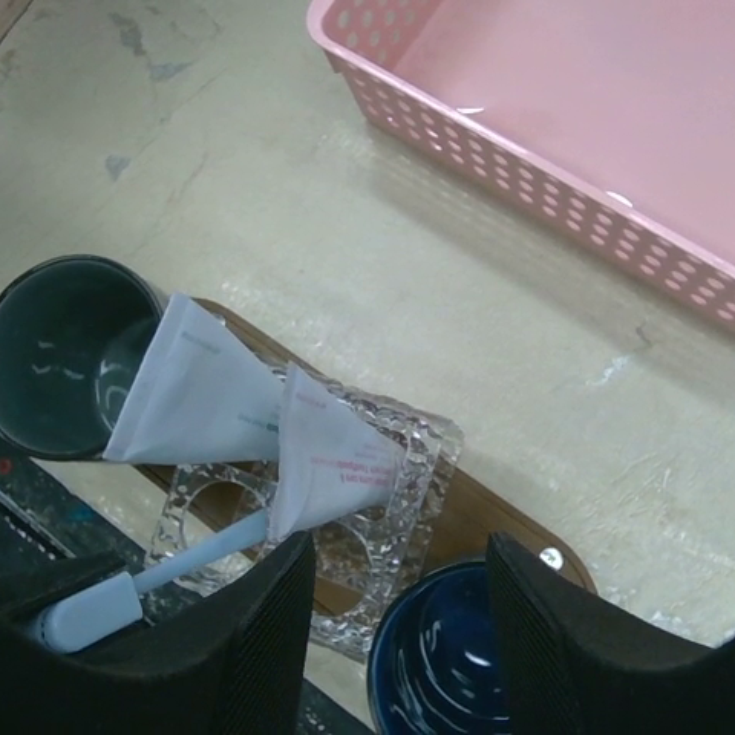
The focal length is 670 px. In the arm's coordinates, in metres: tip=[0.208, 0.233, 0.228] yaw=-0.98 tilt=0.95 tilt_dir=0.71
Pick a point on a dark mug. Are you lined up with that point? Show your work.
Dark mug: at (63, 333)
Going straight down, the gripper lands at: (467, 525)
Offset right in the image ≈ -0.192 m
Offset up in the image ≈ 0.095 m
Image right, in the arm's axes = (cos(yaw), sin(yaw)) = (cos(-0.98), sin(-0.98)) = (0.557, -0.830)
Image up, in the arm's axes = (-sin(yaw), cos(yaw)) = (0.830, 0.557)
Move = offset right × image right + offset up × image up = -0.192 × (0.557, -0.830) + 0.095 × (0.830, 0.557) = (-0.028, 0.212) m
Goal = tip + move = (0.208, 0.233) + (-0.028, 0.212) = (0.180, 0.445) m
Distance to move = √((-0.028)² + 0.212²) = 0.214 m
Lined up (within 0.02 m)? 0.214 ≥ 0.02, so no
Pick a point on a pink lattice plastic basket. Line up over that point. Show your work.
Pink lattice plastic basket: at (617, 111)
Going straight down, the gripper lands at: (467, 525)
Offset right in the image ≈ 0.092 m
Offset up in the image ≈ 0.232 m
Image right, in the arm's axes = (cos(yaw), sin(yaw)) = (cos(-0.98), sin(-0.98)) = (0.557, -0.830)
Image up, in the arm's axes = (-sin(yaw), cos(yaw)) = (0.830, 0.557)
Move = offset right × image right + offset up × image up = 0.092 × (0.557, -0.830) + 0.232 × (0.830, 0.557) = (0.244, 0.053) m
Goal = tip + move = (0.208, 0.233) + (0.244, 0.053) = (0.452, 0.286) m
Distance to move = √(0.244² + 0.053²) = 0.250 m
Already lined up (within 0.02 m)? 0.250 ≥ 0.02, so no
